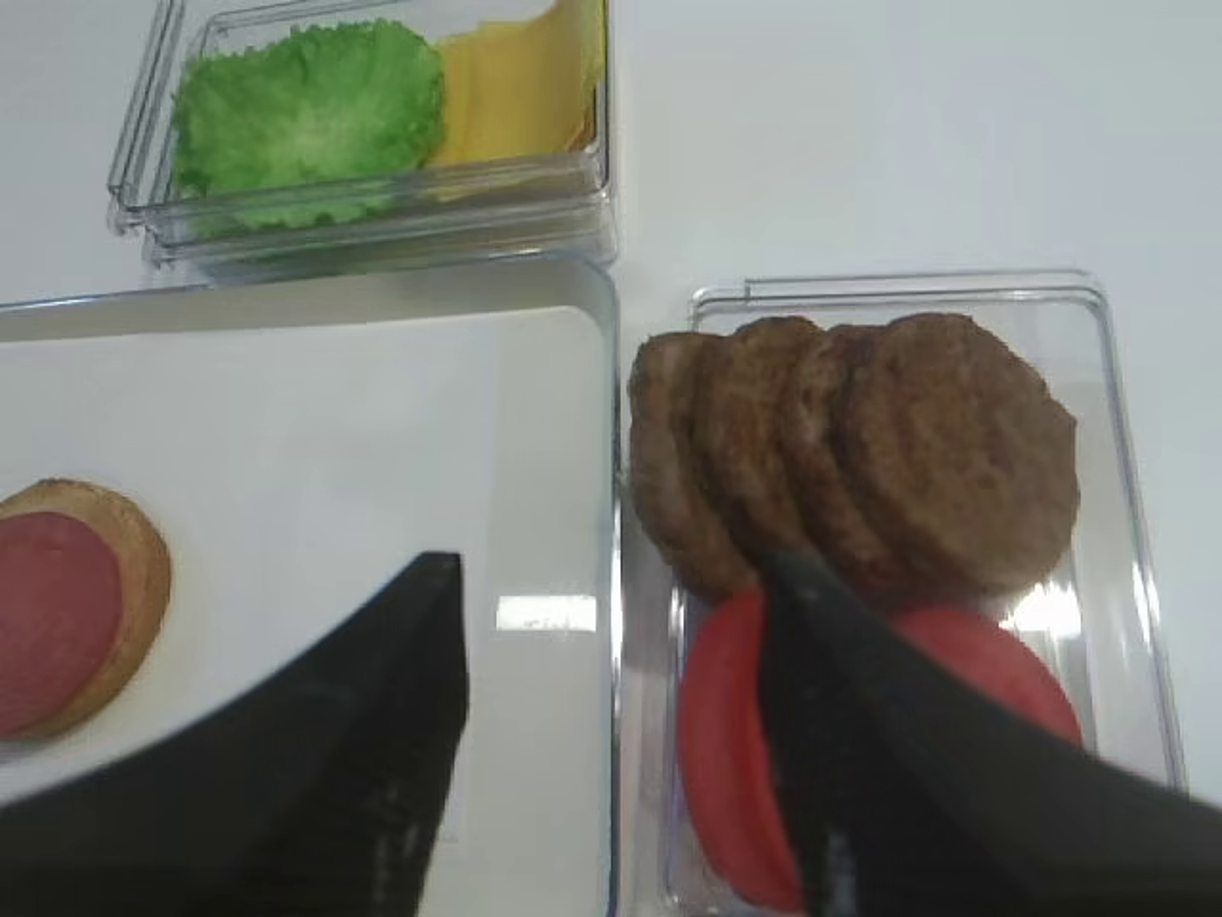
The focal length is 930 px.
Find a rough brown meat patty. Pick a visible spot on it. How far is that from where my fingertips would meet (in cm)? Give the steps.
Where the fingertips would meet: pixel (612, 620), depth: about 12.2 cm
Rough brown meat patty: pixel (680, 520), depth: about 26.3 cm
Forward = object depth - fingertip depth = 26.3 - 12.2 = 14.1 cm
Right of the fingertips: about 1.9 cm
Down from the fingertips: about 0.1 cm
Straight-line distance = sqrt(forward^2 + right^2 + down^2) = sqrt(14.1^2 + 1.9^2 + 0.1^2) = 14.2 cm
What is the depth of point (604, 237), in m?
0.374
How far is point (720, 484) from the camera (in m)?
0.271
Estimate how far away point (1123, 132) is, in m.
0.376
